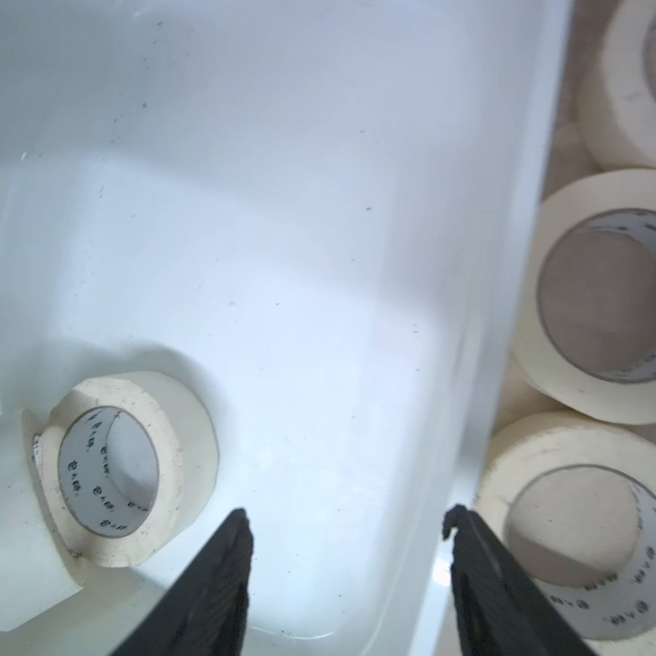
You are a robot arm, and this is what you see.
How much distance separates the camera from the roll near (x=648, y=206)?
18.3 centimetres
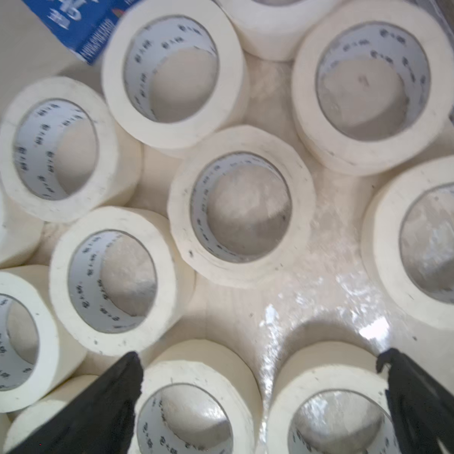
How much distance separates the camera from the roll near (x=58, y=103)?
22.0 centimetres
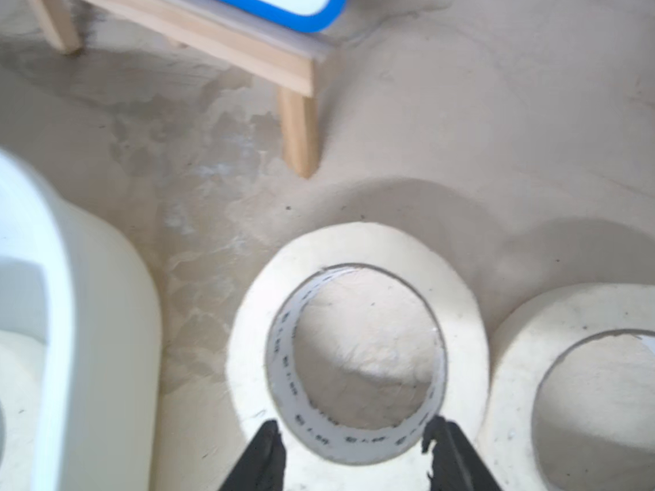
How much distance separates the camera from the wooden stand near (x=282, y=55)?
13.6 centimetres
